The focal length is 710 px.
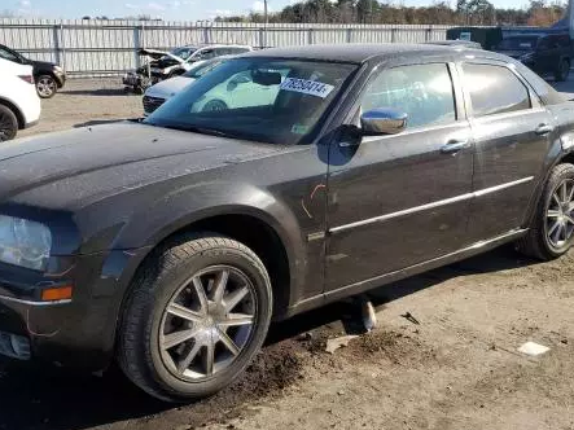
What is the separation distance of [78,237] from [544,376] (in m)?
2.55

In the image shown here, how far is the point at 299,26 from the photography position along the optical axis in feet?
107

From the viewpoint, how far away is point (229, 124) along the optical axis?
167 inches

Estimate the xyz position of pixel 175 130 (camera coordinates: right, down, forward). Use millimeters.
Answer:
(-681, -519, 4331)

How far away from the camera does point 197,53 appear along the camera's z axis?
69.3 feet

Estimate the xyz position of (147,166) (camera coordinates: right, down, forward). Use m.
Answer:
(-0.69, -0.24, 3.48)

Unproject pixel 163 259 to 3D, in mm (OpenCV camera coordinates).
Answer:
(-564, 205, 3235)

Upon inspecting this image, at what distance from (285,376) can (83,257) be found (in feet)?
4.48

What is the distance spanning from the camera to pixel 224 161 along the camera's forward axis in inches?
141

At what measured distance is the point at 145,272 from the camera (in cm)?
322

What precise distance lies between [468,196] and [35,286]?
9.30 ft

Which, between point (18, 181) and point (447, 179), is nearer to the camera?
point (18, 181)

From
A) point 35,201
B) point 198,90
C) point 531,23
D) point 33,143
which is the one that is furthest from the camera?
point 531,23

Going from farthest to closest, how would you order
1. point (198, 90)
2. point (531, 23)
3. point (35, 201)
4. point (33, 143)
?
point (531, 23)
point (198, 90)
point (33, 143)
point (35, 201)

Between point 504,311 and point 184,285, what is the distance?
243cm

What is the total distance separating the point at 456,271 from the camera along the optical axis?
5.54m

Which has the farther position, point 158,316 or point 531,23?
point 531,23

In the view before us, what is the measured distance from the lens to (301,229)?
373 centimetres

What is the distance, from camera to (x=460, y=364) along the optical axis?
3.96 metres

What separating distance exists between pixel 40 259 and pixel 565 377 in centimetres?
277

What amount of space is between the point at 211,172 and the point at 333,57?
4.52ft

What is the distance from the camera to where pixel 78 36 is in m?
28.9

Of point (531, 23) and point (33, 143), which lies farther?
point (531, 23)
